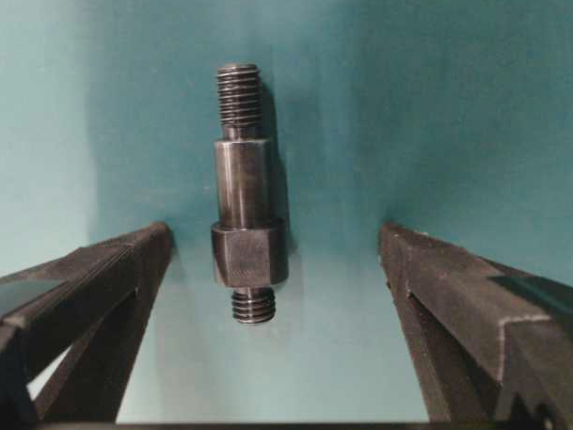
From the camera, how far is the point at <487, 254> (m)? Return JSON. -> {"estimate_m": 0.16}
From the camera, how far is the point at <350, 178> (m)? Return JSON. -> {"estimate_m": 0.16}
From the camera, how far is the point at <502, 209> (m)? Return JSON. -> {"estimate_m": 0.16}
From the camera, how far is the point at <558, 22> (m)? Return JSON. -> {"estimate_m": 0.15}
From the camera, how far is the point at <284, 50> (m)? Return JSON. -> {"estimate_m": 0.15}
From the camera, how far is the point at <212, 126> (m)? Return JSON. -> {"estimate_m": 0.15}
